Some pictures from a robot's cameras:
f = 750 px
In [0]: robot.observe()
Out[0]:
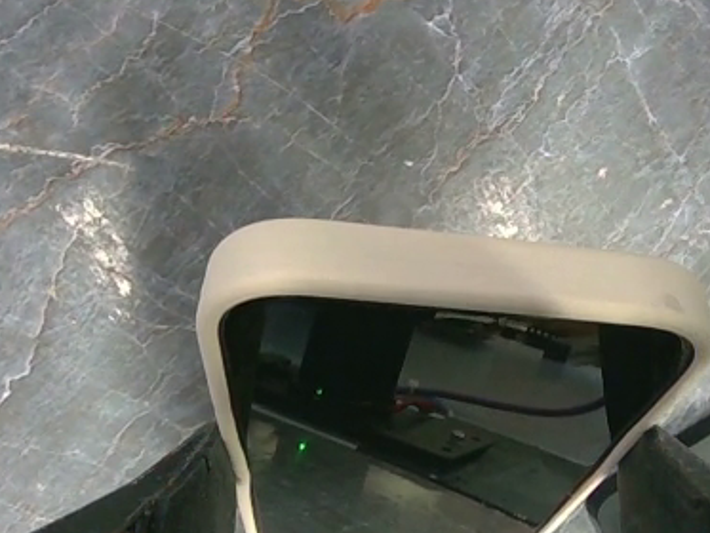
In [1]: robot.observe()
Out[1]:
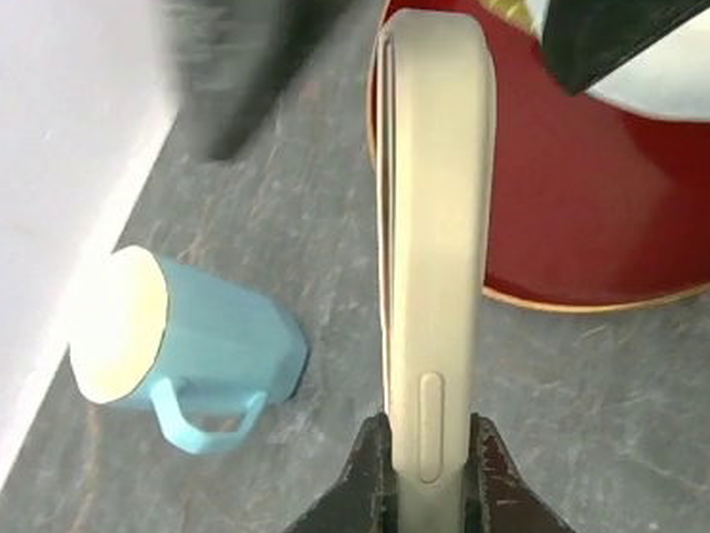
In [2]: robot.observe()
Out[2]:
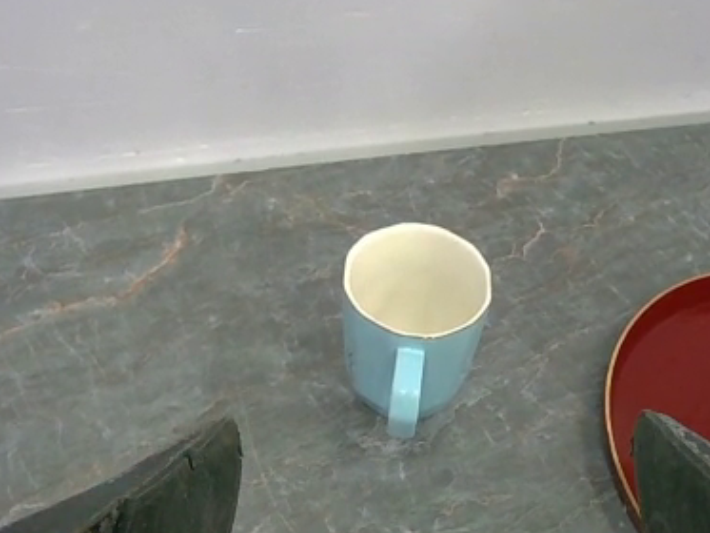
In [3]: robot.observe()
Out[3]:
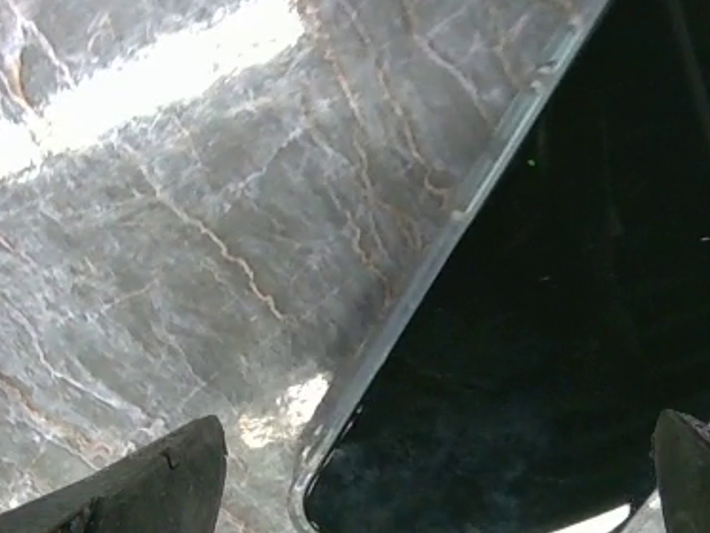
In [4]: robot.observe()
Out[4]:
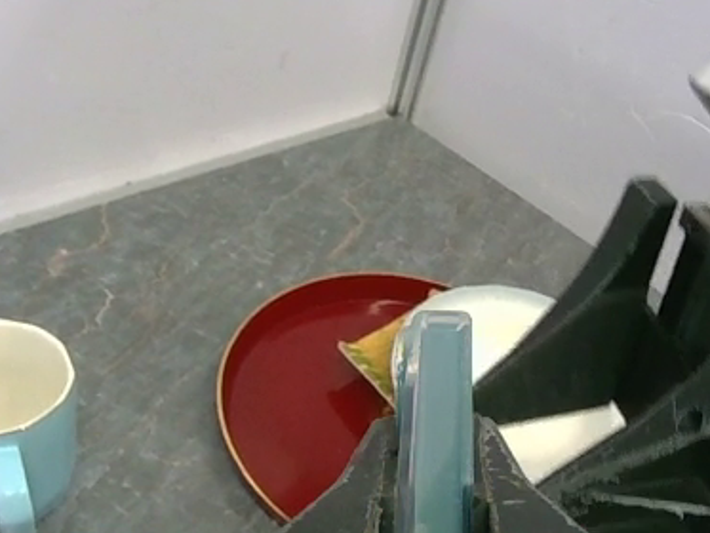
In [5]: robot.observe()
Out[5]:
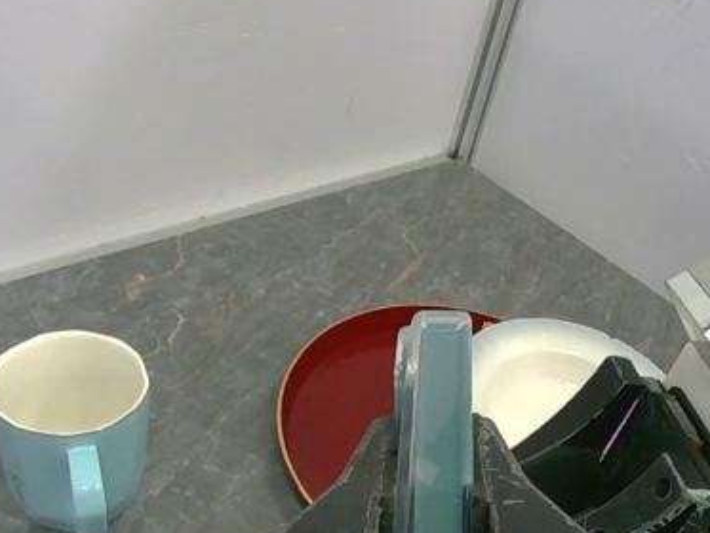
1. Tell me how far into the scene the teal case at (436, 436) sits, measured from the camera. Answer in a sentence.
From where the picture was taken, the teal case at (436, 436) is about 10.8 centimeters away.
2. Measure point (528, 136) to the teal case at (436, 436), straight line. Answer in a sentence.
Point (528, 136) and the teal case at (436, 436) sit about 90.8 centimeters from each other.
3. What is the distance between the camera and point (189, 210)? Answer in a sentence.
The z-distance from the camera to point (189, 210) is 79.1 centimeters.
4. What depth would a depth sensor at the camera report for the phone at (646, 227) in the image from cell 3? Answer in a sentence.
Seen from the camera, the phone at (646, 227) in the image from cell 3 lies at a depth of 14.2 centimeters.
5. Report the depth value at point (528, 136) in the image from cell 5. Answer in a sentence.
The range from the camera to point (528, 136) in the image from cell 5 is 96.9 centimeters.
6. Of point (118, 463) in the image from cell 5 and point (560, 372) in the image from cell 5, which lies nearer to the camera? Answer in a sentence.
Measured from the camera, the closer of point (118, 463) in the image from cell 5 and point (560, 372) in the image from cell 5 is point (118, 463) in the image from cell 5.
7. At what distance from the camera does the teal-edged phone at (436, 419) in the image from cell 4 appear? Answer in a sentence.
The distance between the lens and the teal-edged phone at (436, 419) in the image from cell 4 is 11.0 centimeters.
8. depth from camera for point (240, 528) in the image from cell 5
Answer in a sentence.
The scene depth at point (240, 528) in the image from cell 5 is 49.9 centimeters.
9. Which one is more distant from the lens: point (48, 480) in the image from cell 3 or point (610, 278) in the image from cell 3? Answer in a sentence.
Of the two, point (48, 480) in the image from cell 3 and point (610, 278) in the image from cell 3, the farther is point (48, 480) in the image from cell 3.
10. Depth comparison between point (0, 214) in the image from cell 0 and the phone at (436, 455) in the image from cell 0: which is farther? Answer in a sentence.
Comparing point (0, 214) in the image from cell 0 with the phone at (436, 455) in the image from cell 0, the object at greater depth is point (0, 214) in the image from cell 0.
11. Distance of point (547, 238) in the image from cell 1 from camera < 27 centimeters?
nope
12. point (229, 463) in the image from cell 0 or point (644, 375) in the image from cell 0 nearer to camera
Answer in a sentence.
Comparing point (229, 463) in the image from cell 0 and point (644, 375) in the image from cell 0, the smaller distance from the camera belongs to point (644, 375) in the image from cell 0.
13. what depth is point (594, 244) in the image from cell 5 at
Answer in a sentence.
Point (594, 244) in the image from cell 5 lies at roughly 91.3 centimeters from the camera.
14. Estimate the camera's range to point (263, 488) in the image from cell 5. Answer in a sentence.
Measured from the camera, point (263, 488) in the image from cell 5 is 52.9 centimeters away.
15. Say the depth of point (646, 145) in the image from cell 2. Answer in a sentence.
Point (646, 145) in the image from cell 2 lies at roughly 67.9 centimeters from the camera.
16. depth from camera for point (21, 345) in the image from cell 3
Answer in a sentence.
Point (21, 345) in the image from cell 3 appears at a camera distance of 16.2 centimeters.
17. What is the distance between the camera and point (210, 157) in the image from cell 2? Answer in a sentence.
Seen from the camera, point (210, 157) in the image from cell 2 lies at a depth of 64.5 centimeters.
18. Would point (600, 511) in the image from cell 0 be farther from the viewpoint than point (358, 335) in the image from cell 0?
yep
